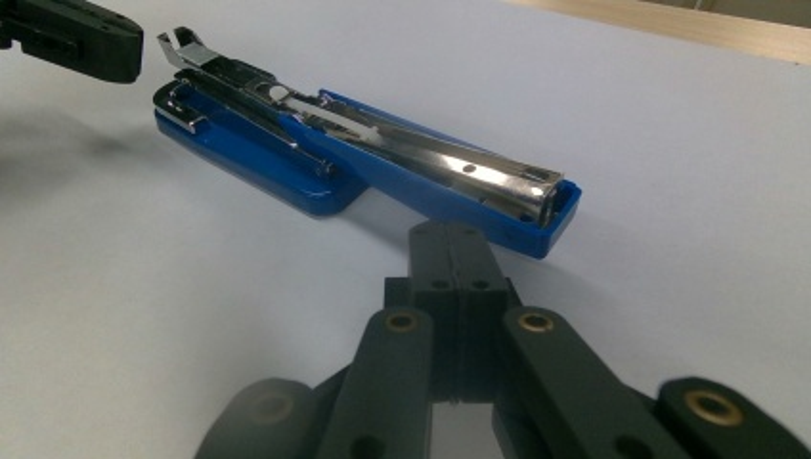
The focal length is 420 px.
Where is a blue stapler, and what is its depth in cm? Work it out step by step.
Location: (316, 148)
Edge pixels: (332, 214), (373, 107)
Size in the image = sqrt((373 - 332)^2 + (214 - 107)^2) = 115 px
True size: about 4.5 cm
Distance from the camera = focal length * true size / size in the image = 420 * 4.5 / 115 = 16.4 cm
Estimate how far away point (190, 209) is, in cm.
17.9
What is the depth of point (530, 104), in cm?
21.0
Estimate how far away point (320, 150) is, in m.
0.160
